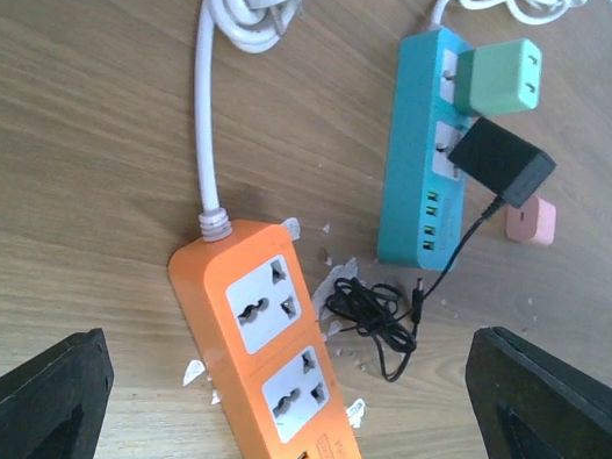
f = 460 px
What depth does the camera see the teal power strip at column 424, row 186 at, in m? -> 0.28 m
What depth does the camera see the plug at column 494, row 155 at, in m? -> 0.27 m
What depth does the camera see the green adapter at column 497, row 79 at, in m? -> 0.28 m
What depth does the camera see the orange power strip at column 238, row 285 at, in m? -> 0.19 m
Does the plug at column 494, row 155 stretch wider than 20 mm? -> yep
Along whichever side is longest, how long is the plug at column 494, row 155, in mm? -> 53 mm
